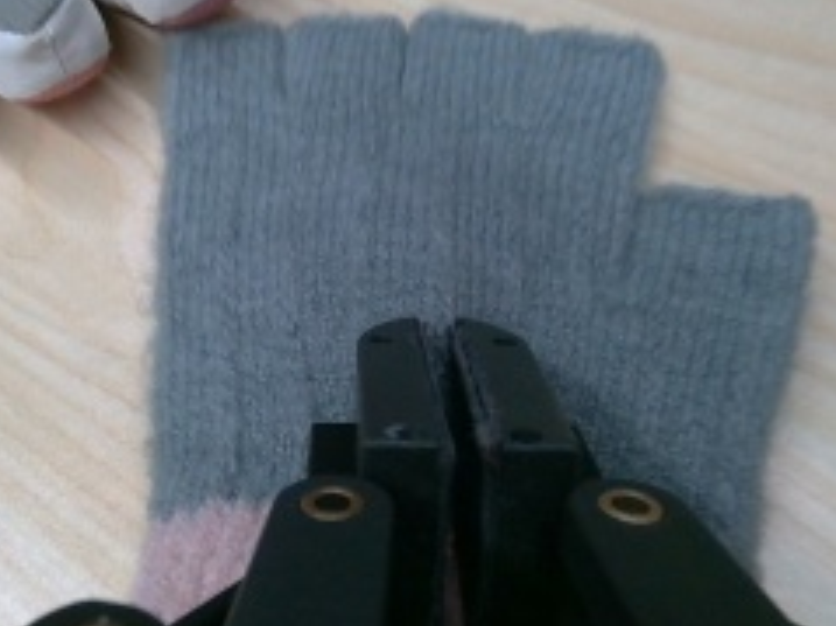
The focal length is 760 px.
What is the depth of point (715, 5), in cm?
15.5
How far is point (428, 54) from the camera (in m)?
0.146
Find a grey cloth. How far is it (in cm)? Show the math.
Pixel: (404, 166)
Edge pixels: (163, 256), (798, 298)
Size in pixels = √((798 − 163)² + (298 − 256)²) = 636 px
Actual size ≈ 10.7 cm
Depth = focal length × actual size / size in pixels = 760 × 10.7 / 636 = 12.8 cm
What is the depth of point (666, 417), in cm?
10.0
